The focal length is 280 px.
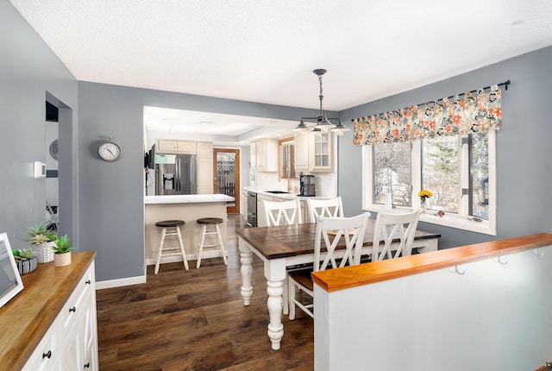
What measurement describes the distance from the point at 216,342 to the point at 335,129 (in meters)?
2.25

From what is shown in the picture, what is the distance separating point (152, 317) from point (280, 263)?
4.70 ft

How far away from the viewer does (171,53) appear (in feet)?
7.98

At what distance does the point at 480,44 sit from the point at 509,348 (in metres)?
2.24

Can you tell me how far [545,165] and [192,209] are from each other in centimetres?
410

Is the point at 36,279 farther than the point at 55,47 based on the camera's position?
No

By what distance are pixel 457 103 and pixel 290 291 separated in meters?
2.52

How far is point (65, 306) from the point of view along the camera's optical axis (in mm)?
1204

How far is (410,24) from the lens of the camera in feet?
6.42

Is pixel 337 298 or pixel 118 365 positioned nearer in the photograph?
pixel 337 298

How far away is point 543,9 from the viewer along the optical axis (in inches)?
71.1

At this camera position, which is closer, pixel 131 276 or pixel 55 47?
pixel 55 47

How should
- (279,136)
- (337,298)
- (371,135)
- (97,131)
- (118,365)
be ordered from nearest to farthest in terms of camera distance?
(337,298) → (118,365) → (97,131) → (371,135) → (279,136)

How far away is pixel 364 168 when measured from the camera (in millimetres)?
4164

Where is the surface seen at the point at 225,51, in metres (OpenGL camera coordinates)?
(-0.43, 1.14, -2.39)

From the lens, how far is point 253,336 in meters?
2.34

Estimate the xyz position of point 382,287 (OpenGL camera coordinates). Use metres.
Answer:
(0.50, -0.48, -1.32)

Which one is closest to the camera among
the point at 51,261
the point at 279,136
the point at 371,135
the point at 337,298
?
the point at 337,298

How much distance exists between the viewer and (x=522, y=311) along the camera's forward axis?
180 centimetres

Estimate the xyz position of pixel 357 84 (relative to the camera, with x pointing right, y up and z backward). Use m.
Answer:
(0.96, 1.19, -3.30)

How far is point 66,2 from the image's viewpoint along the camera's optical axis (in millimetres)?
1721

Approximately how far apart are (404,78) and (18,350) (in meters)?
3.58

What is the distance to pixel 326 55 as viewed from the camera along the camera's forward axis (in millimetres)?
2477
